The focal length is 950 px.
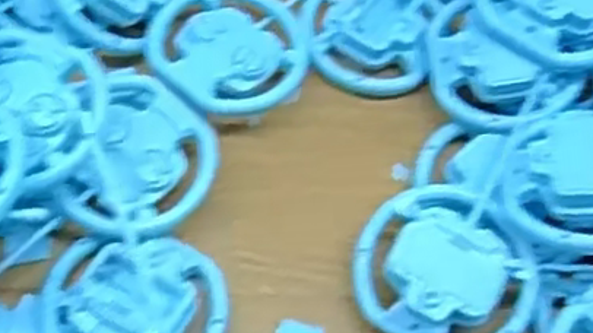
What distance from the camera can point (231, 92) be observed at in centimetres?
62.5

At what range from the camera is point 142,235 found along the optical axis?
56.6cm

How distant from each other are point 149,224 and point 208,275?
0.046 m

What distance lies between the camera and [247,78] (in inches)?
24.73

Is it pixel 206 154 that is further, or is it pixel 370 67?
pixel 370 67

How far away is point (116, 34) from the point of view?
0.640 m

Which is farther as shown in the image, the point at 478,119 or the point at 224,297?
the point at 478,119

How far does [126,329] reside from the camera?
54.0 centimetres

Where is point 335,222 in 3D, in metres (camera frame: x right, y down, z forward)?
(0.025, 0.036, 0.615)

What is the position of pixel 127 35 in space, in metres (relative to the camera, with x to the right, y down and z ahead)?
(-0.117, -0.090, 0.648)

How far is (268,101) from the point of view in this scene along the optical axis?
0.629m

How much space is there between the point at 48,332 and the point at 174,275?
77mm

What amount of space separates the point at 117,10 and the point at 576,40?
0.305 m

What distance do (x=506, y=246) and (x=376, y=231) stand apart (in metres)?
0.077

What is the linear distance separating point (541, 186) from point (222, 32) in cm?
23.2

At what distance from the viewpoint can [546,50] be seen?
607 millimetres

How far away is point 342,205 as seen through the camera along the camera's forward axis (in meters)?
0.625

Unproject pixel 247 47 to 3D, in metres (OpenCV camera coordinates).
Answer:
(-0.033, -0.080, 0.631)

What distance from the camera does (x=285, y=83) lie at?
0.635 meters

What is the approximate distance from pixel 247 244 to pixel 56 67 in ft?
0.528
